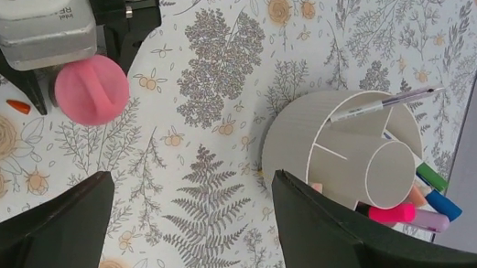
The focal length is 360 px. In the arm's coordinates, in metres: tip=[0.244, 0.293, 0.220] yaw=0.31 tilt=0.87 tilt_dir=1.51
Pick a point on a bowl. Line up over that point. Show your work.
Bowl: pixel (305, 147)
Going straight down, the gripper lands at: (108, 136)
Error right in the picture ≈ 0.154 m
Error up in the picture ≈ -0.007 m
Picture right, in the arm's axes = (cos(yaw), sin(yaw)) = (cos(0.31), sin(0.31)) = (0.952, 0.305)
Picture up, in the arm's axes = (-sin(yaw), cos(yaw)) = (-0.305, 0.952)
Move = error right * picture right + error up * picture up = 0.154 * (0.952, 0.305) + (-0.007) * (-0.305, 0.952) = (0.149, 0.040) m
New position = tip + move = (0.244, 0.293) + (0.149, 0.040) = (0.393, 0.333) m
Distance to move = sqrt(0.149^2 + 0.040^2) = 0.154 m
Lined up before moving (within 0.02 m)? 0.154 >= 0.02, so no
